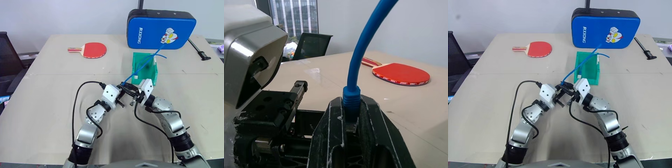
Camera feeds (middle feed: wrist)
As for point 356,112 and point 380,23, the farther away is point 356,112.
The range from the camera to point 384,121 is 6.7 cm.
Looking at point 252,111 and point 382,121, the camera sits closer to point 382,121.
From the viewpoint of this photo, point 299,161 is 9.6 cm away.
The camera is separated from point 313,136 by 6.4 cm.
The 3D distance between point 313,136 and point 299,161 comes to 4.6 cm.
